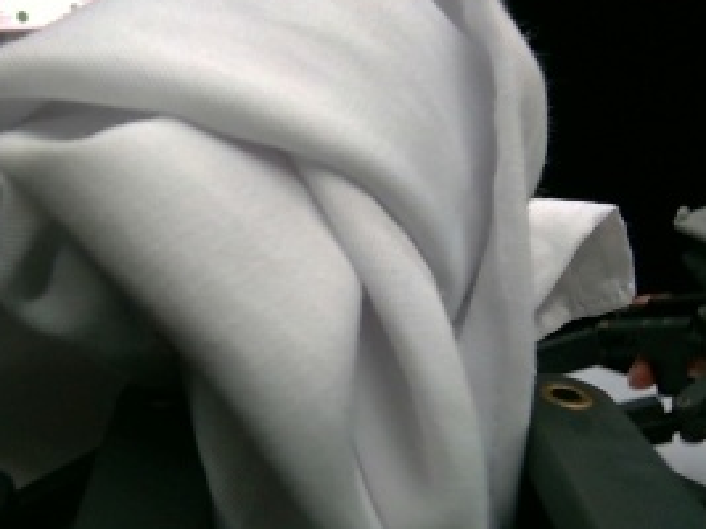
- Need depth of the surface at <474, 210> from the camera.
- The surface at <474, 210> sits about 7.5 cm away.
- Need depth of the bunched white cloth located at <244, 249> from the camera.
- The bunched white cloth located at <244, 249> sits about 5.9 cm away.
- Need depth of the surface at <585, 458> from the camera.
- The surface at <585, 458> sits about 7.0 cm away.
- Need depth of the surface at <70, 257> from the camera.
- The surface at <70, 257> sits about 6.6 cm away.
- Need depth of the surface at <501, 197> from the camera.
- The surface at <501, 197> sits about 7.6 cm away.
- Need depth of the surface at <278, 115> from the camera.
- The surface at <278, 115> sits about 6.3 cm away.
